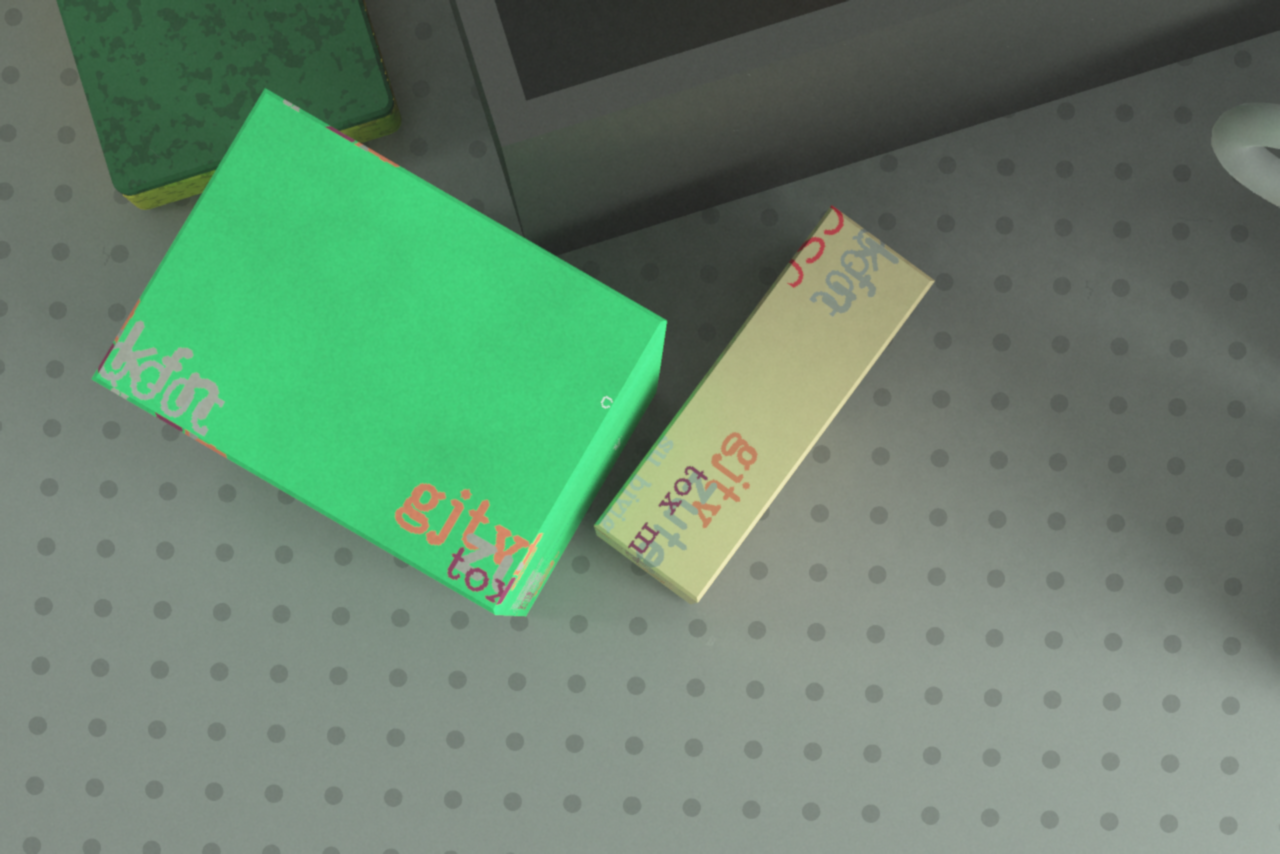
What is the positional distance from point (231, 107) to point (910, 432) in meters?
0.18

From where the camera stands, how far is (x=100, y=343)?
0.69m

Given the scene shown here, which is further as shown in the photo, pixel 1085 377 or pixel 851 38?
pixel 1085 377

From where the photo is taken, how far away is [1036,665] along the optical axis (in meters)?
0.68

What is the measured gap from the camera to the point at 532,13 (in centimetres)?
69.1

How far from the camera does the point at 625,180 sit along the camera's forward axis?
0.60 metres

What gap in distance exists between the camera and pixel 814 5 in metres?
0.69

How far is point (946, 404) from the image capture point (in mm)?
688

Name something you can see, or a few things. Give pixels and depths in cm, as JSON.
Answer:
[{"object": "box", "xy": [389, 357], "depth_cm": 52.1}]

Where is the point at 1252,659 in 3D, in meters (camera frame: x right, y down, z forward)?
(0.151, 0.057, 0.684)

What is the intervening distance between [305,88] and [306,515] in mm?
105

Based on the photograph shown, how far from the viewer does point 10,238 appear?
2.262 feet

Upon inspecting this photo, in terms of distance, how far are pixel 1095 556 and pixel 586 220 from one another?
153mm

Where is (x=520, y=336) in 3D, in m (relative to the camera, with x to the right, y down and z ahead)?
(-0.022, -0.017, 0.522)

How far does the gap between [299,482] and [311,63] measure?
0.17m

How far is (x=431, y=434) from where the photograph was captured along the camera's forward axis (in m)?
0.52
